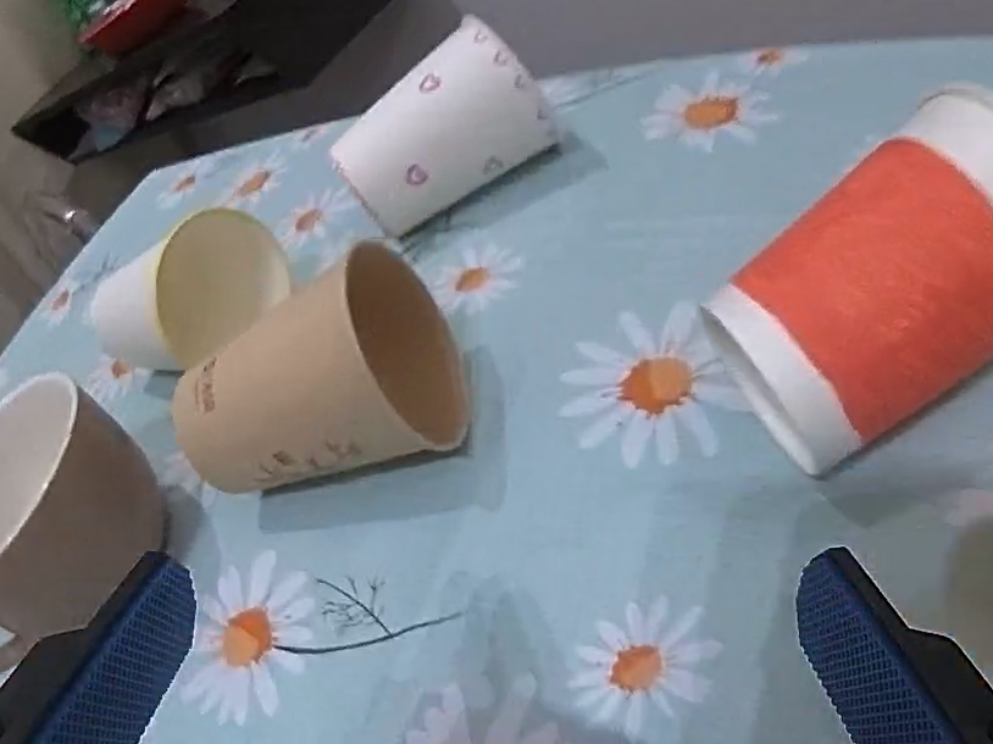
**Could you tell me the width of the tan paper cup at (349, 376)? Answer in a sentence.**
I'd put it at 58 millimetres.

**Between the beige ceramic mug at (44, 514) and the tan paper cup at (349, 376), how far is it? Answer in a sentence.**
I get 115 millimetres.

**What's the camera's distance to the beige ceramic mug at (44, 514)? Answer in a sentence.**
Its depth is about 211 millimetres.

